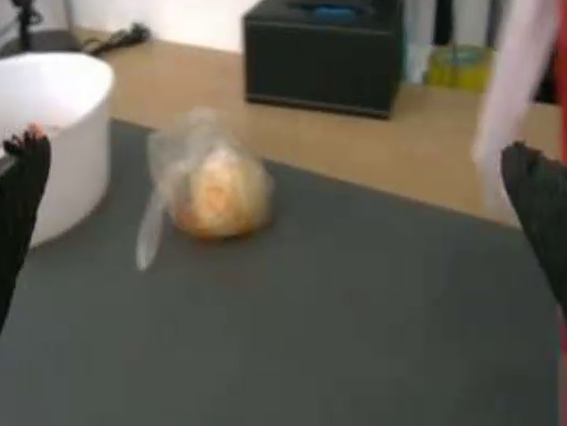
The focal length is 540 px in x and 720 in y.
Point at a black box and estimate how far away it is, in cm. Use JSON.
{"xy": [318, 51], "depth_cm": 70.4}
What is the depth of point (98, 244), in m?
0.53
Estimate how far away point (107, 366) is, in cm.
40.7
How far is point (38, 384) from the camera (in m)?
0.40
